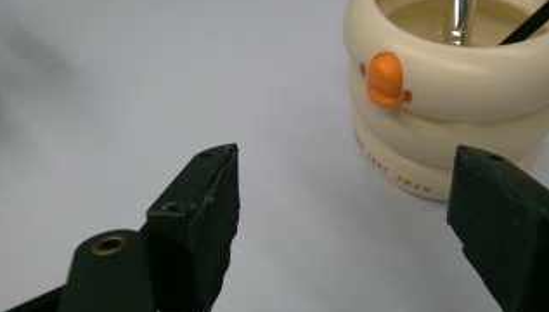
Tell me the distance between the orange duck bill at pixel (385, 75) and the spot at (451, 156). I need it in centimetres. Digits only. 4.9
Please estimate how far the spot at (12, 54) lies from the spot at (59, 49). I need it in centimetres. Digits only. 5.3
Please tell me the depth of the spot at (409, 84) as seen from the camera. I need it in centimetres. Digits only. 13.4
